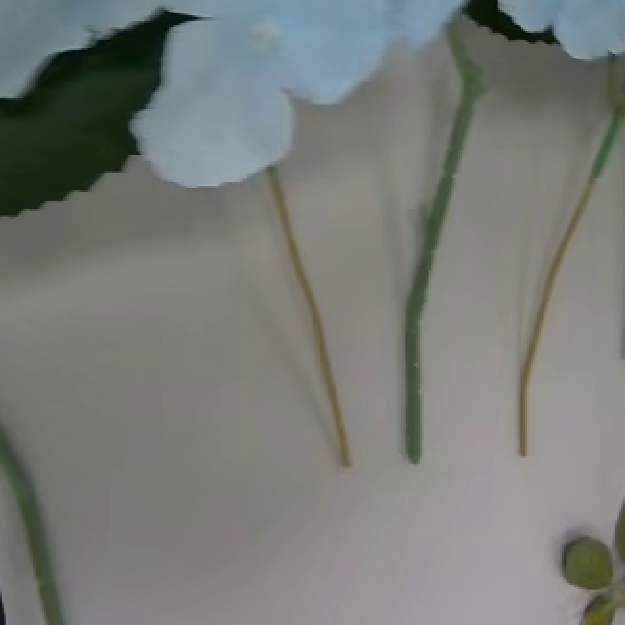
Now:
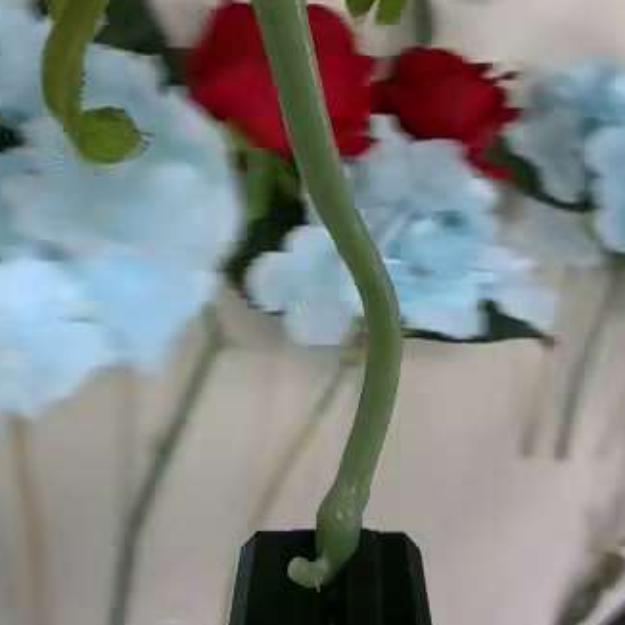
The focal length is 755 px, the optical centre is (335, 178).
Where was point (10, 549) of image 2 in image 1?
[295, 334]
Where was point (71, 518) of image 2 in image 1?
[350, 301]
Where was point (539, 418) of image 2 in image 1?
out of view
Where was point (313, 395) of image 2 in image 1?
[581, 163]
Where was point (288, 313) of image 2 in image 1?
[558, 28]
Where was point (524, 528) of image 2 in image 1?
out of view
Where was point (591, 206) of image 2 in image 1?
out of view
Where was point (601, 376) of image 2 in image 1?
out of view
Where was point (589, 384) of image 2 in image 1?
out of view
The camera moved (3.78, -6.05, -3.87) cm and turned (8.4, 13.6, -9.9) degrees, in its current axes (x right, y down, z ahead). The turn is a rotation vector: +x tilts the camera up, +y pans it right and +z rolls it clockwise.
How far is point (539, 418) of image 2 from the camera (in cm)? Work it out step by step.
Same point in image 1: out of view, so can't triangulate
Depth ≈ 59.7 cm
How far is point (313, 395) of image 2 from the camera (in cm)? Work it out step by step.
Same point in image 1: (581, 163)
Lens distortion: small
Without the rotation = (581, 163) rotated by (-8.4, -13.6, 9.9) degrees = (385, 298)
Disparity in y = 298 - 395 = -97 px
Pixels from centre = 298 - 178 = 120 px
Depth = (focal length * move down - pixels from centre * move ahead) / disparity = (755 * (-6.05) - 120 * (-3.87)) / (-97) = (-4567.75 - (-464.4)) / (-97) = -4103.35 / (-97) = 42.3 cm
